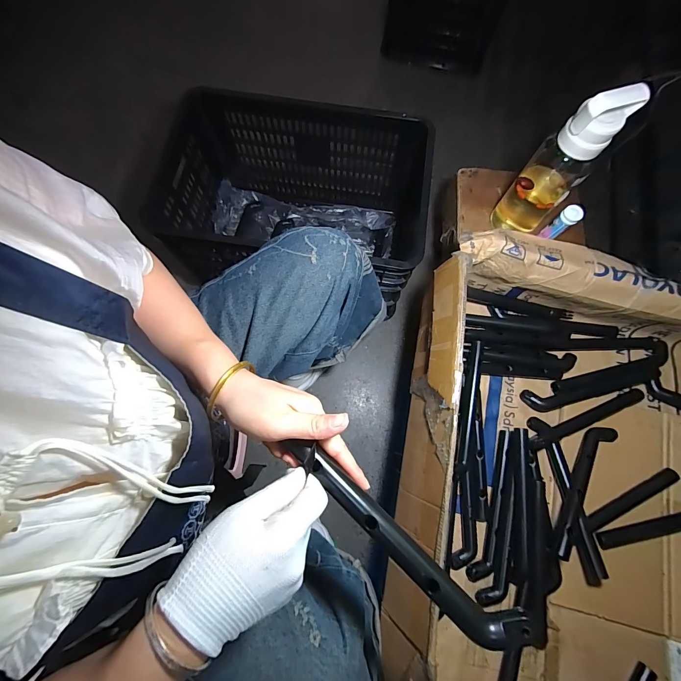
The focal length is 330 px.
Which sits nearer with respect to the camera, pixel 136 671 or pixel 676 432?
pixel 136 671

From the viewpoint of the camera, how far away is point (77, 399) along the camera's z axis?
18.3cm

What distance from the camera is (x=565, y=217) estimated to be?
0.589 metres

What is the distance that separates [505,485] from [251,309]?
1.701 ft

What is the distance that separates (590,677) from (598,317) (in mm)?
573

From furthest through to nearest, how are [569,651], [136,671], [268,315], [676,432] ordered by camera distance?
[676,432]
[569,651]
[268,315]
[136,671]

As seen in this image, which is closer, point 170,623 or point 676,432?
point 170,623

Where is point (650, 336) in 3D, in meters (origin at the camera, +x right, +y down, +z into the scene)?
(0.596, -0.007, 0.632)

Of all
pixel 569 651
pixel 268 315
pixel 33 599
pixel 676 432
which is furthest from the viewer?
pixel 676 432

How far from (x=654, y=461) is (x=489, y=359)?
1.044 feet

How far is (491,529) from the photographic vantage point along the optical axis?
0.554m

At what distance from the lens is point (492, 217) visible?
27.58 inches

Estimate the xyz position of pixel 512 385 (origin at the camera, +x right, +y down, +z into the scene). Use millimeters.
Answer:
(324, 85, 619)

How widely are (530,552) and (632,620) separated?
0.180 m

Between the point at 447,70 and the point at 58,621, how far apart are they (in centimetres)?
148.0

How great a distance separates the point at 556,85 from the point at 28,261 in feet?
4.470

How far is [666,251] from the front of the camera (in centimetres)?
72.5

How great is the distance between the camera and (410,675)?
17.09 inches

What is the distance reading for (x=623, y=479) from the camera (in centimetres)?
56.3

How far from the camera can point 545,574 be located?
524 millimetres

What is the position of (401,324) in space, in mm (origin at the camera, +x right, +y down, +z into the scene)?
(167, -43, 894)

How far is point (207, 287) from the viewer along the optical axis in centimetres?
48.2

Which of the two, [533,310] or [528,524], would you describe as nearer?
[528,524]
